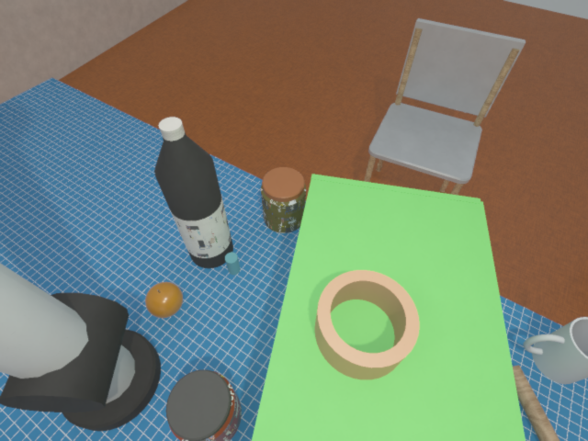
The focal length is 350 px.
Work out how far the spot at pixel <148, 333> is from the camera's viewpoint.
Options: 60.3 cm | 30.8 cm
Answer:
60.3 cm
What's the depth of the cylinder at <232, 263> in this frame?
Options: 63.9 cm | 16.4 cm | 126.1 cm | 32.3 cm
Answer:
63.9 cm
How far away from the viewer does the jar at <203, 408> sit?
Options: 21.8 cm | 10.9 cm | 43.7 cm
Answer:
43.7 cm
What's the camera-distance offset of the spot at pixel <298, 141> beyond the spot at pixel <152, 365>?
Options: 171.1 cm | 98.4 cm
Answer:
171.1 cm
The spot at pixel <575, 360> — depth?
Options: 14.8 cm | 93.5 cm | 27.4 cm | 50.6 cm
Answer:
50.6 cm
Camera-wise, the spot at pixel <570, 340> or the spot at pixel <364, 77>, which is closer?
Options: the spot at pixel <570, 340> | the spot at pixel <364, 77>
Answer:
the spot at pixel <570, 340>
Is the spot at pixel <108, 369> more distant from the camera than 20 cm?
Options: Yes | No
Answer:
Yes
